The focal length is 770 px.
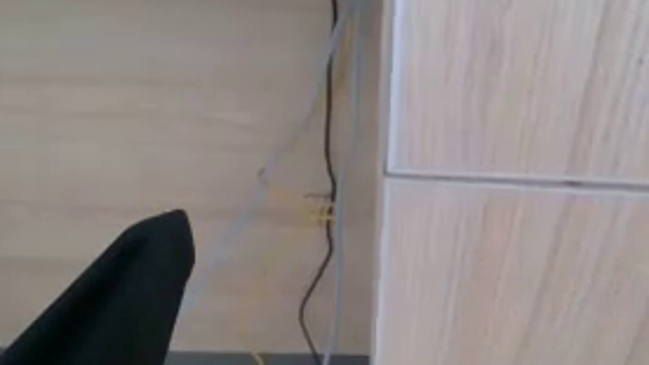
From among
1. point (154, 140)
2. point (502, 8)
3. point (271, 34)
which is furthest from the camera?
point (154, 140)

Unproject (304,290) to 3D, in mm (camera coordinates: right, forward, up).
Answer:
(-24, 1179, -163)

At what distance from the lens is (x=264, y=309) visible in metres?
1.216

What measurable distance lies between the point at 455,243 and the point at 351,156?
602 mm

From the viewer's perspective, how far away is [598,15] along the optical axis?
12.57 inches

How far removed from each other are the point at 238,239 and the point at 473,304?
28.05 inches

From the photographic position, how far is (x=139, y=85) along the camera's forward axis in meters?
0.984

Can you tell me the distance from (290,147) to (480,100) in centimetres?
66.9

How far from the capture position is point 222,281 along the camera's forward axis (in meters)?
1.186

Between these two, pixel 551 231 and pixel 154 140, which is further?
pixel 154 140

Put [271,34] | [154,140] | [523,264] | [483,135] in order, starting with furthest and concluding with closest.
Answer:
[154,140] > [271,34] > [523,264] > [483,135]

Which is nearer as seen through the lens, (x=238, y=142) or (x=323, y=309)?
(x=238, y=142)

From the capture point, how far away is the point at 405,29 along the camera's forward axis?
33.2cm

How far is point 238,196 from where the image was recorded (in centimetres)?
107.7

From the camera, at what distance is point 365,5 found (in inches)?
34.35

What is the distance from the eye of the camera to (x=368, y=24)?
891 millimetres

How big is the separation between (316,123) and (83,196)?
0.338 m

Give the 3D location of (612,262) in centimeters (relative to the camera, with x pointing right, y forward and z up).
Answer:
(15.6, 41.2, -4.3)

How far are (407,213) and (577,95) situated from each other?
0.103 metres

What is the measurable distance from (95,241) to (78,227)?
0.030m

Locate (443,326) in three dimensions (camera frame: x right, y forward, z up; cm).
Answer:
(7.1, 45.8, -8.5)

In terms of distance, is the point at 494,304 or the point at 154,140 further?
the point at 154,140

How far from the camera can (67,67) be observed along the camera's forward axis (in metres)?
0.980
